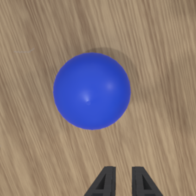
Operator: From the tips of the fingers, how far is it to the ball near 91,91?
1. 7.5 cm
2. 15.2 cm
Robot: 1
